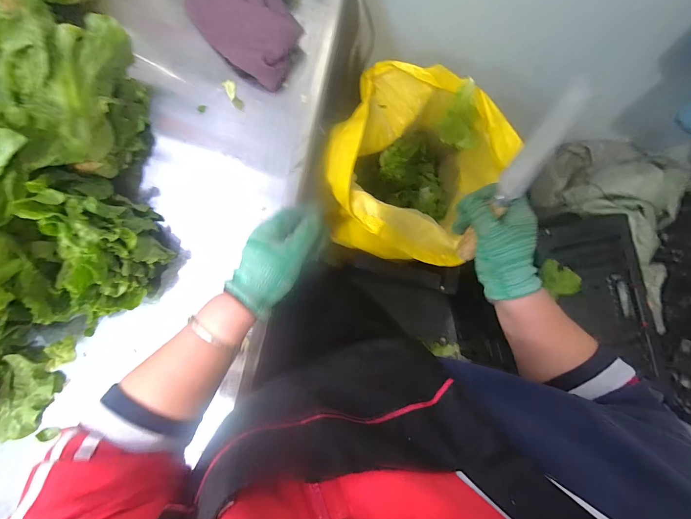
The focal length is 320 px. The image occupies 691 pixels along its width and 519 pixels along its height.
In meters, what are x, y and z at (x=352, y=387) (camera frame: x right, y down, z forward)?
(0.006, 0.107, 0.271)

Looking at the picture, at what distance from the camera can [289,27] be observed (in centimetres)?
47.2

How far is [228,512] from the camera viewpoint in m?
0.184

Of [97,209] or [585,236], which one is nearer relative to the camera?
[97,209]

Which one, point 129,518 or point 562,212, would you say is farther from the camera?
point 562,212

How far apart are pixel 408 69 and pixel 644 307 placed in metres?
0.735

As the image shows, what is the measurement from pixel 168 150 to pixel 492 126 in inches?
26.08

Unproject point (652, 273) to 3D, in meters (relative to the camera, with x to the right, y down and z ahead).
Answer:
(0.739, 0.034, 0.776)

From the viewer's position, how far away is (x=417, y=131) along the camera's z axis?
77.1 cm

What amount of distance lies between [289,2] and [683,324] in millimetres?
1175

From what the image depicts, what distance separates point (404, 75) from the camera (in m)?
0.613

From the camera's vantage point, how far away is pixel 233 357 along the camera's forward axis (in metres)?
0.299

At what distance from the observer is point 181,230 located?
821 mm

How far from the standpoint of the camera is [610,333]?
0.738 meters

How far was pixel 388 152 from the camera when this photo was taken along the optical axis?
2.690 feet

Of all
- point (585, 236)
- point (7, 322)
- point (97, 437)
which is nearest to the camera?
point (97, 437)

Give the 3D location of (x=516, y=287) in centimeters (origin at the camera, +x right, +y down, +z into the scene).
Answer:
(17.5, 2.8, 33.0)

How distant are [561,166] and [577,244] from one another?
0.311m

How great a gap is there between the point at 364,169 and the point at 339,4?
41.3 centimetres

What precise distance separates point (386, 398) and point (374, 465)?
4.9 cm

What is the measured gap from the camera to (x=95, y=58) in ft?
1.286

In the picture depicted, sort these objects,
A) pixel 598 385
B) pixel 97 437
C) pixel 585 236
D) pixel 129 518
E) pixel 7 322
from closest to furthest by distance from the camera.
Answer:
pixel 129 518 < pixel 97 437 < pixel 598 385 < pixel 7 322 < pixel 585 236

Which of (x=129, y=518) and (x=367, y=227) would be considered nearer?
(x=129, y=518)
